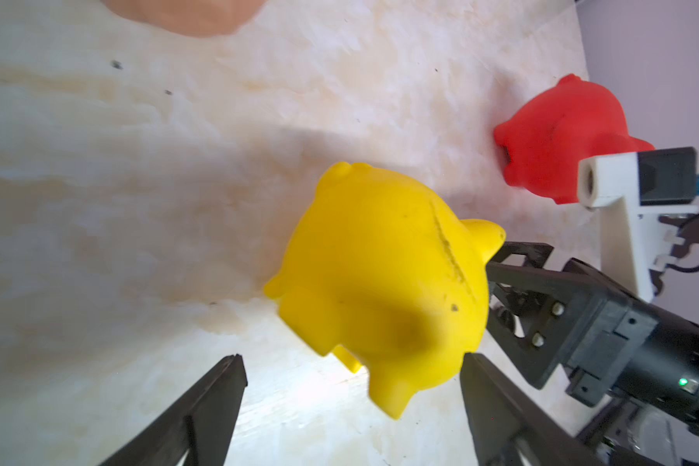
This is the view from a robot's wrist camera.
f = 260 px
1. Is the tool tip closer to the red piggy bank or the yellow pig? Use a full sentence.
Between the red piggy bank and the yellow pig, the end effector is closest to the yellow pig.
